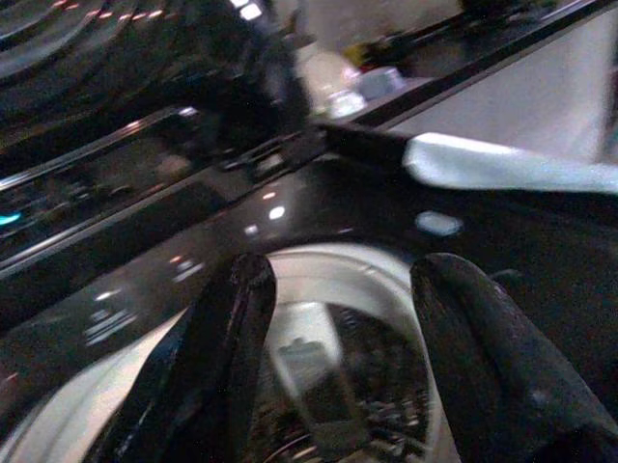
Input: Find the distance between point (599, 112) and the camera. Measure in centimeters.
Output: It's 118.1cm away.
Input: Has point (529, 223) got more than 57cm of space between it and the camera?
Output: No.
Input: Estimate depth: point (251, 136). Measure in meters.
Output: 0.393m, roughly.
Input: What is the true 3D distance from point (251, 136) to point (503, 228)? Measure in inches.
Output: It comes to 9.7in.
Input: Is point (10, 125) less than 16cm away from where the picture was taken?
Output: No.
